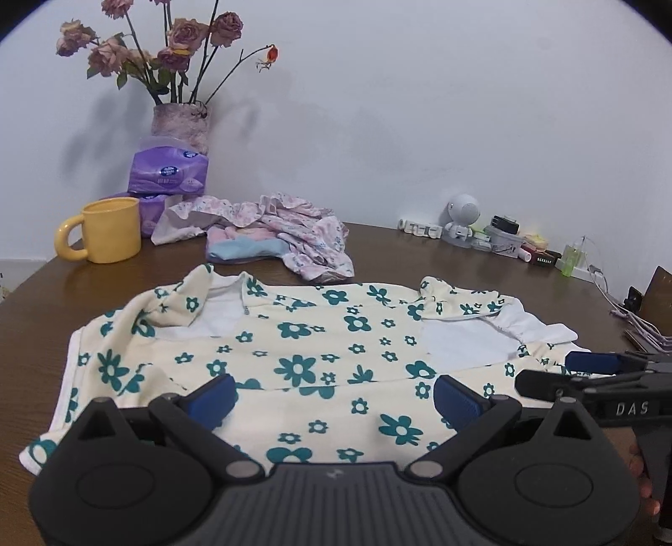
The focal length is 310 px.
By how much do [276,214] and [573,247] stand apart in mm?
856

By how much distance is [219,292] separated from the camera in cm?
30.9

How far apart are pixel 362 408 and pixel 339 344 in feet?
0.262

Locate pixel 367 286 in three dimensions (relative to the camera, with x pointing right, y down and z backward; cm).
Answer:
(3.9, -2.2, -38.1)

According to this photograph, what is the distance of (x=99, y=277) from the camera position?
1.042ft

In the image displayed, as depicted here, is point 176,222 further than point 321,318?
Yes

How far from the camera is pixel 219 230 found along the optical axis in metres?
0.472

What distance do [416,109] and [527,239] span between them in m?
0.509

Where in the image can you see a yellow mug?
(105,234)

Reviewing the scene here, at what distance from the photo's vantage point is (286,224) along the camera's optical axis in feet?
1.613

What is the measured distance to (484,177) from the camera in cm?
73.9

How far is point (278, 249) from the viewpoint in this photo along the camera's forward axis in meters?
0.443

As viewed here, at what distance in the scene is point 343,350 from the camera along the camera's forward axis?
0.899ft

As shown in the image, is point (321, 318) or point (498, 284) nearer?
point (321, 318)

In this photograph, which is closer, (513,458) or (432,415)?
(513,458)

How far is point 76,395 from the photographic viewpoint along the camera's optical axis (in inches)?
6.32

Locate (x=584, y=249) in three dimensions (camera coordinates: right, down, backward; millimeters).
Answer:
(789, -175, -749)

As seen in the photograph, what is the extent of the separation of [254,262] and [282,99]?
0.428 meters
